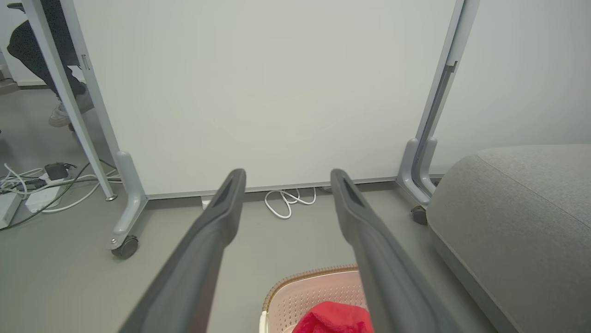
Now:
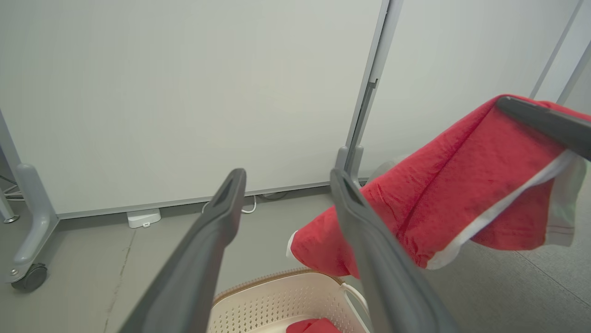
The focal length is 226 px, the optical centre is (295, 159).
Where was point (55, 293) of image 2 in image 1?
[143, 263]
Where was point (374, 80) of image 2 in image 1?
[452, 63]
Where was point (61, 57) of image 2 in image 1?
[150, 57]
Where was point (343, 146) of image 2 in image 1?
[413, 138]
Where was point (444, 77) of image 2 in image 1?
[544, 55]
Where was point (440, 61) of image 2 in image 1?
[538, 36]
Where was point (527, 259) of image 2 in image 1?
out of view
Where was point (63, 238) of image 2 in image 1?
[150, 216]
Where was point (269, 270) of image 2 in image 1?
[330, 263]
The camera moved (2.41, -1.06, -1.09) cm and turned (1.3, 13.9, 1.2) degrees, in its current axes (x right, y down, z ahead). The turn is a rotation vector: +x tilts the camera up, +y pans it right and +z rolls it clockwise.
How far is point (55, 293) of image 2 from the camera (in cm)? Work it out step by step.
Same point in image 1: (143, 263)
Lens distortion: too large to triangulate
Depth by eye ≈ 49.4 cm
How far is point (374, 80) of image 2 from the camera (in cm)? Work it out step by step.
Same point in image 1: (452, 63)
Lens distortion: small
Without the rotation = (452, 63) rotated by (-1.3, -13.9, -1.2) degrees = (379, 78)
Parallax in x = 379 - 374 = 5 px, too small to triangulate
Depth by eye ≈ 79.4 cm
